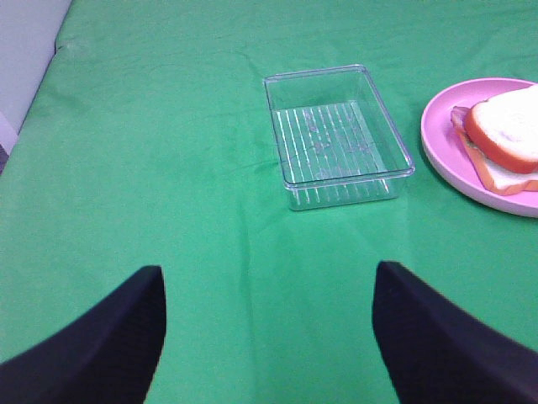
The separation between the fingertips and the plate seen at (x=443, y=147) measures 17.0in.
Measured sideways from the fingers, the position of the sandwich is 9.8in right.
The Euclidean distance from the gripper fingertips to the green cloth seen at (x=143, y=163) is 16.4in.
